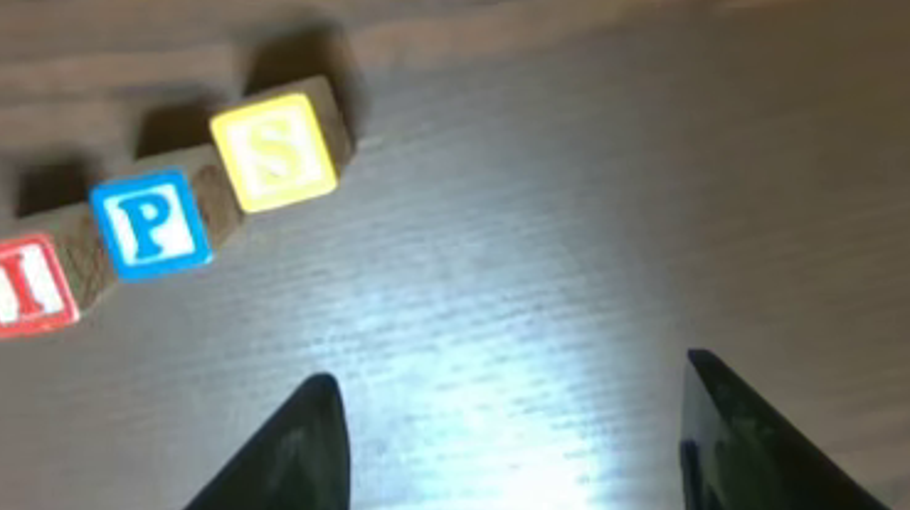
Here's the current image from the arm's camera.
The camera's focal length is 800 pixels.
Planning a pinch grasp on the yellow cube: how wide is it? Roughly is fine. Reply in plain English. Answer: The width across the yellow cube works out to 4 centimetres.
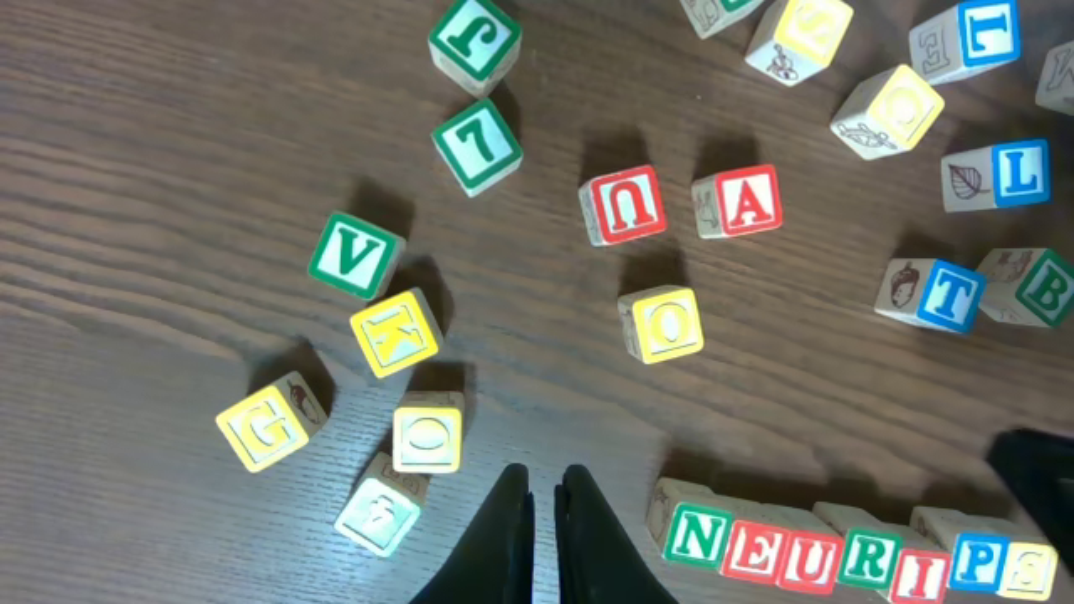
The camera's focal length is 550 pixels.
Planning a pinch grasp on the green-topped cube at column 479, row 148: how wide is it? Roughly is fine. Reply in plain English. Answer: The width across the green-topped cube at column 479, row 148 works out to 3 centimetres.
